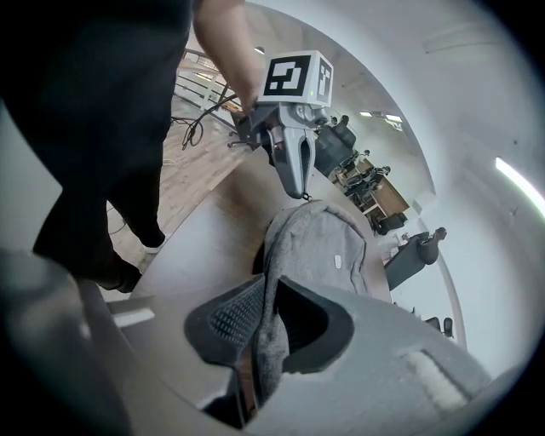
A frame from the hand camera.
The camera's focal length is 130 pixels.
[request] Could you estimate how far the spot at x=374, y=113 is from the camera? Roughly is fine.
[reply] Close to 308 cm.
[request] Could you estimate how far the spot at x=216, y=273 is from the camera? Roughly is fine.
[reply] Close to 14 cm.
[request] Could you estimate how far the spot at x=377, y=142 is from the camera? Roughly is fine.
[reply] Close to 367 cm.
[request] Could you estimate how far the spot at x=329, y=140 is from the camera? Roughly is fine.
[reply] Close to 132 cm.
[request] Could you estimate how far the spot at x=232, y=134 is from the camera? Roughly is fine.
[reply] Close to 187 cm.
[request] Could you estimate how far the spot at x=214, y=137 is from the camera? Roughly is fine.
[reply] Close to 159 cm.
